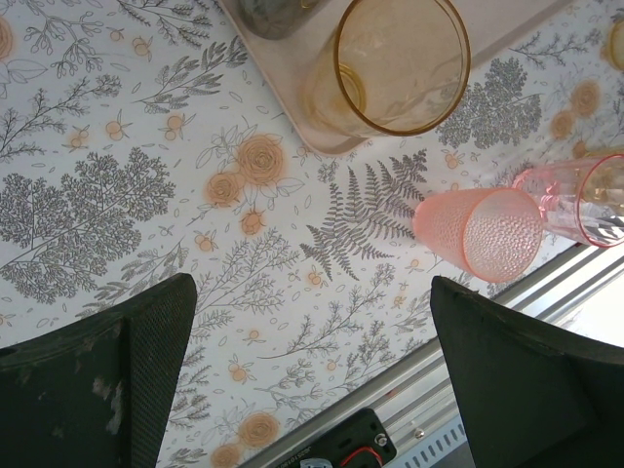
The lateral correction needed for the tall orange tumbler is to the right.
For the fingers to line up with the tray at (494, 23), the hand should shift 178mm right.
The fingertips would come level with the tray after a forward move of 319mm.
